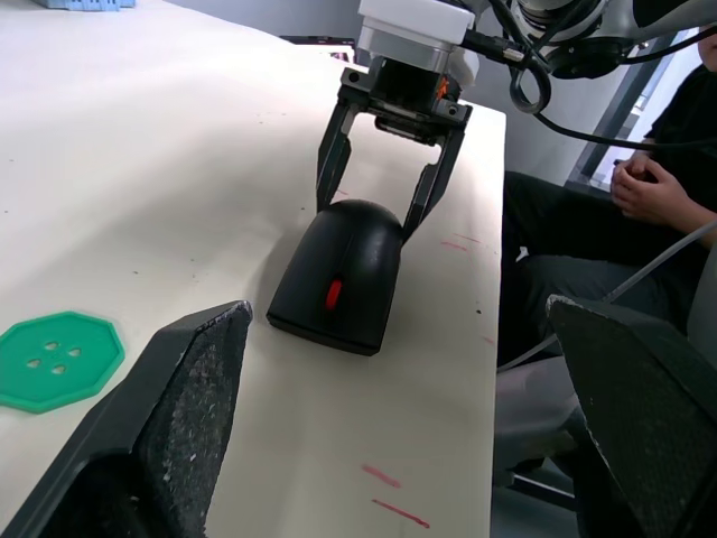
1. Camera-wise, pixel (421, 495) or pixel (90, 247), which is closer?
(A) pixel (421, 495)
(B) pixel (90, 247)
(A)
2. Camera-wise, pixel (606, 367) or pixel (266, 371), which is closer?
(A) pixel (266, 371)
(B) pixel (606, 367)
(B)
3. Camera-wise, pixel (422, 446) or pixel (627, 417), which is closer?
(A) pixel (422, 446)
(B) pixel (627, 417)
(B)
4. Tell me how far into the scene pixel (138, 363) sits, measured from the camera.
(A) 4 centimeters
(B) 7 centimeters
(C) 11 centimeters
(B)
